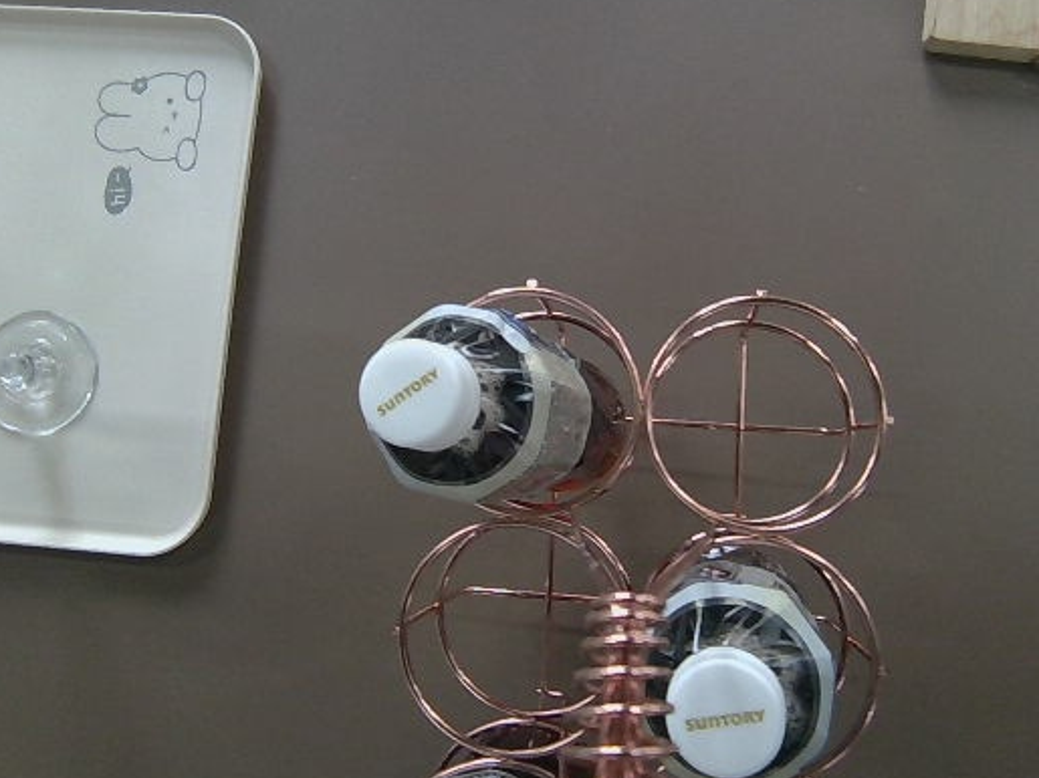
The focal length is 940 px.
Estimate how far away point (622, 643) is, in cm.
30.6
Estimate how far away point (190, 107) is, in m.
0.542
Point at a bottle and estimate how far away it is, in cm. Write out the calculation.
Position in the image: (483, 412)
Edges: (486, 500), (504, 314)
Span in pixels = sqrt((504 - 486)**2 + (500 - 314)**2) = 187 px
True span ~ 6.1 cm
Distance = focal length * true span / span in pixels = 940 * 6.1 / 187 = 30.7 cm
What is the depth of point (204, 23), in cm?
54.2
